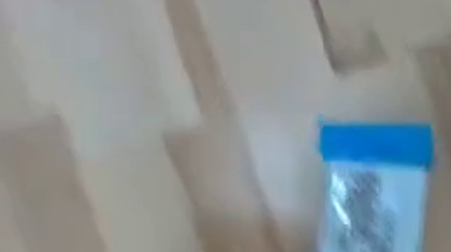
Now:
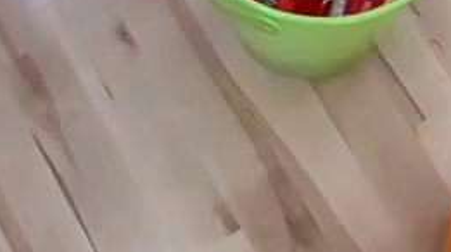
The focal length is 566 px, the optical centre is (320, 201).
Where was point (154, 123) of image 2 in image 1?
out of view
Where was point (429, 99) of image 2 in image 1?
out of view
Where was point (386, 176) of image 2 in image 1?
out of view
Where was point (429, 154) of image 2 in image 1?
out of view
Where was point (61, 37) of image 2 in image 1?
out of view
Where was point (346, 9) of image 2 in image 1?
out of view
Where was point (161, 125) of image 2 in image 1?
out of view
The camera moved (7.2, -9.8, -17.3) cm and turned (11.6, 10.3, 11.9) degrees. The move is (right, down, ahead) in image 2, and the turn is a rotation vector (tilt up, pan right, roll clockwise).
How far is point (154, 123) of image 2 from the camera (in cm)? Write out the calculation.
Same point in image 1: out of view, so can't triangulate
Depth by eye: about 37.2 cm
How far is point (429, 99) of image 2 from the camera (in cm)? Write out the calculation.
Same point in image 1: out of view, so can't triangulate
Depth by eye: about 39.0 cm
